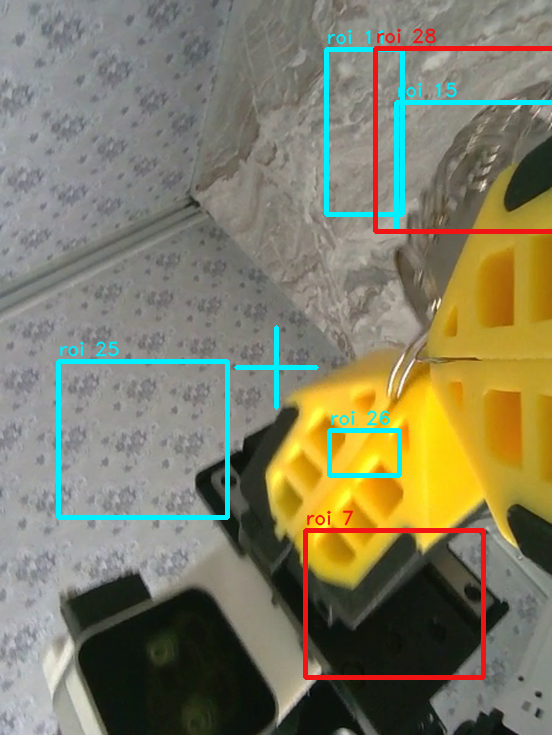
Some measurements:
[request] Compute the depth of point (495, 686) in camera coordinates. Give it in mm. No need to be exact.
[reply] around 734mm
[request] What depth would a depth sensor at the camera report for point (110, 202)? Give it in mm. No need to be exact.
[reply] around 759mm
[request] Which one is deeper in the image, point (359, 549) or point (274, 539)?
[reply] point (274, 539)
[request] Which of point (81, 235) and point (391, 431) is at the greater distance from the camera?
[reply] point (81, 235)
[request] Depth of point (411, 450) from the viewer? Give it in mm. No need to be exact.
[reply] around 105mm
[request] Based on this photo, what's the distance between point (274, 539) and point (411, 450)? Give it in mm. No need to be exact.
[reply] around 57mm
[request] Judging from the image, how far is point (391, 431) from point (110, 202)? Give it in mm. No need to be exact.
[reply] around 765mm
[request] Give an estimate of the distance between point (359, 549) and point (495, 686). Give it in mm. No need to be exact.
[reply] around 825mm
